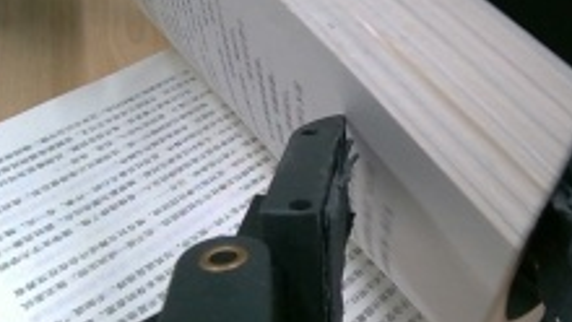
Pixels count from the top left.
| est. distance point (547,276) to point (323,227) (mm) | 37 |
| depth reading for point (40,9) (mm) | 357 |
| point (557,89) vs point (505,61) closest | point (557,89) |
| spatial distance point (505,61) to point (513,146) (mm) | 32 |
